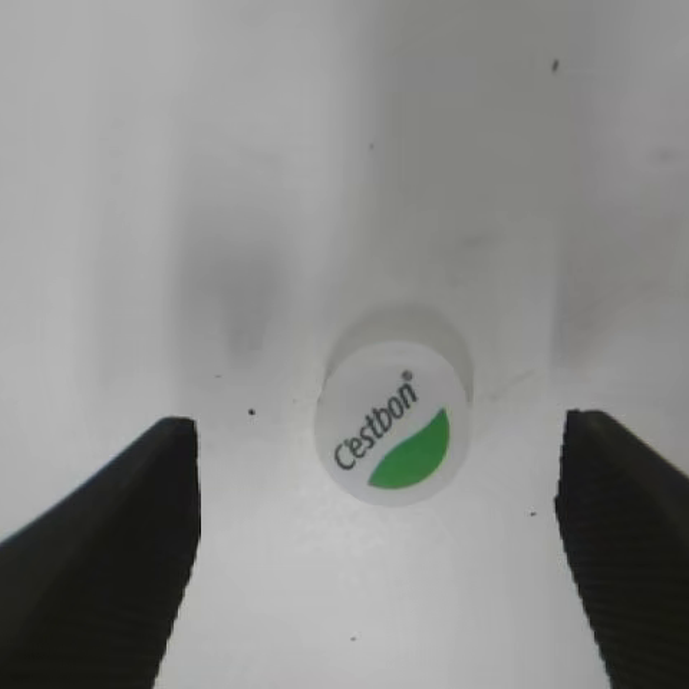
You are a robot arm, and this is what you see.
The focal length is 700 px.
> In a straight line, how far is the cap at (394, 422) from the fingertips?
From the fingertips, the distance to the cap at (394, 422) comes to 15 millimeters.
